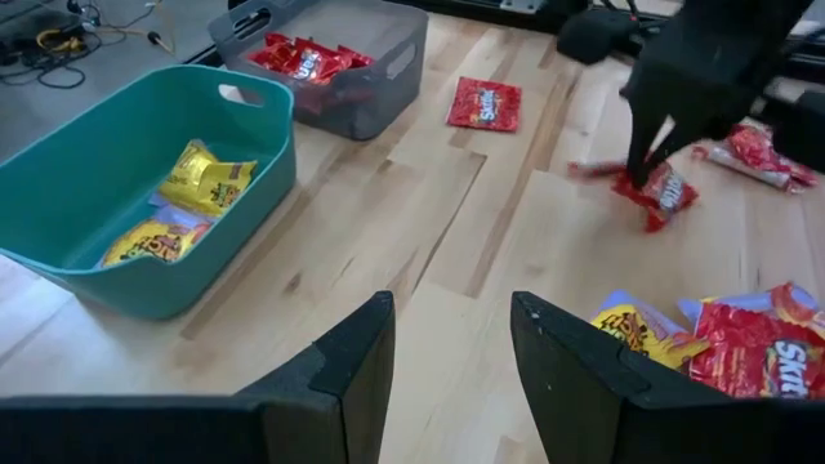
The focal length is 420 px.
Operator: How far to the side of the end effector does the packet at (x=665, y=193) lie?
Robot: 20.1 cm to the right
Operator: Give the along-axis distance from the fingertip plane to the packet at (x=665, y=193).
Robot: 24.8 cm
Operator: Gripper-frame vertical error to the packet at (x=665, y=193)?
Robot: 3.2 cm down
